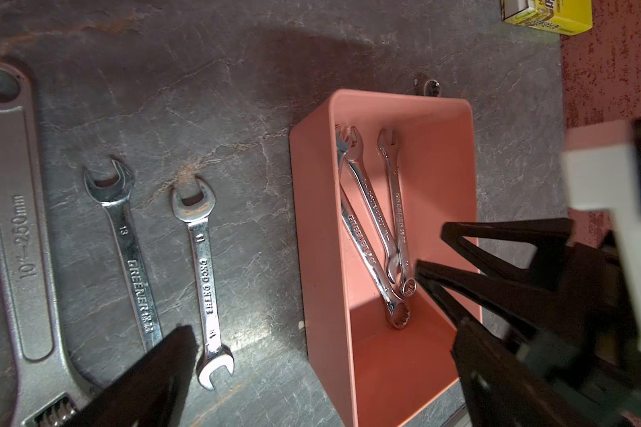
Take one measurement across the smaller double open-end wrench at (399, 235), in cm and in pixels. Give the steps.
Physical size ~ 17.8 cm
Edge pixels: (386, 132), (407, 296)
Apparent size = sqrt((407 - 386)**2 + (296 - 132)**2) = 165 px
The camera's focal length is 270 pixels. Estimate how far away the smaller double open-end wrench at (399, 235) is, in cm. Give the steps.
Distance from the camera = focal length * physical size / apparent size = 270 * 17.8 / 165 = 29.1 cm
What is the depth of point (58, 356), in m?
0.159
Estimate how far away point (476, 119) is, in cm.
40.2
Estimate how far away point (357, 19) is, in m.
0.286
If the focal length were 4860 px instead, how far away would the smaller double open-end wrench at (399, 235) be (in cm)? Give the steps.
Distance from the camera = focal length * physical size / apparent size = 4860 * 17.8 / 165 = 524.3 cm
